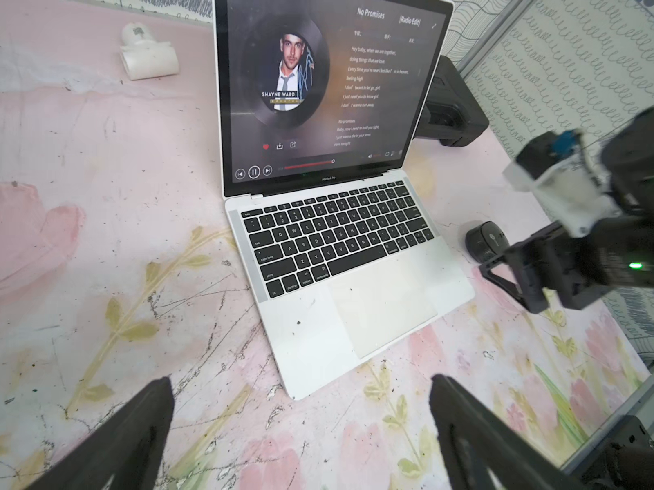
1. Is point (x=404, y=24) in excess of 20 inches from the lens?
no
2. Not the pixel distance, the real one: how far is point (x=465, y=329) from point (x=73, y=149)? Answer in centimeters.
I'd say 51.8 centimeters.
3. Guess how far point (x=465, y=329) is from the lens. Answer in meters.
The depth is 0.400 meters.
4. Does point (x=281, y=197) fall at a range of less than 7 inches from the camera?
no
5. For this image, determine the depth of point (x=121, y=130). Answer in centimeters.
Around 29.5 centimeters.
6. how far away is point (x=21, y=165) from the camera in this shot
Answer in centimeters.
Point (x=21, y=165) sits about 23.9 centimeters away.
